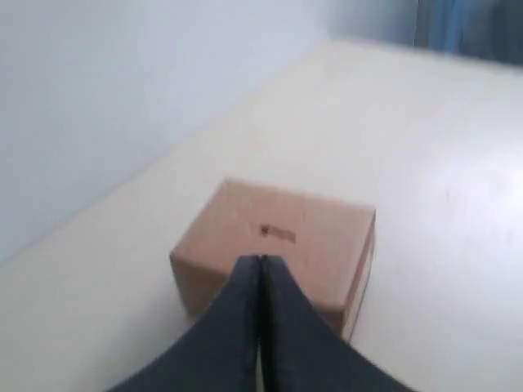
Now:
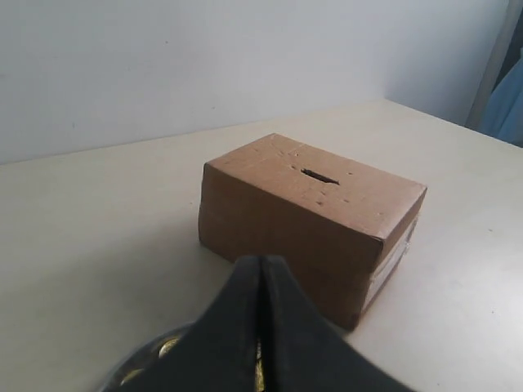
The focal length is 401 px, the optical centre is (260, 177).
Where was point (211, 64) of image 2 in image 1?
[145, 101]
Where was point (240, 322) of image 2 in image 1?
on the gripper
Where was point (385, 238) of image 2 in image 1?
[344, 304]
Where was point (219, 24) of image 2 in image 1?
[139, 61]
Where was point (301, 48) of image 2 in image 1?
[229, 45]
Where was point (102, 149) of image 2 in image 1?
[69, 222]
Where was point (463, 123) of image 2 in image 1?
[413, 38]
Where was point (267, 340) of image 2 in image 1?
on the gripper
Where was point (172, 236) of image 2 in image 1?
[161, 310]
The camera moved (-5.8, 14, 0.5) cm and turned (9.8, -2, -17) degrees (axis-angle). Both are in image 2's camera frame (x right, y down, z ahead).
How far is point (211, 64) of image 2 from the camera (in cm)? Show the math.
In image 1: (145, 101)
Lens distortion: small
Corrected for the turn = (145, 101) rotated by (-9.8, 2, 17) degrees = (179, 143)
Parallax in y = 143 - 64 = 79 px
Pixels from centre = 143 - 177 = -34 px
Depth = (focal length * move down - pixels from centre * move ahead) / parallax = (401 * 14 - (-34) * 0.5) / 79 = (5614 - (-17)) / 79 = 5631 / 79 = 71.3 cm
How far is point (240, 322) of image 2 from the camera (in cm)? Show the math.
In image 1: it moves with the camera, so can't triangulate
Depth ~ 8.0 cm
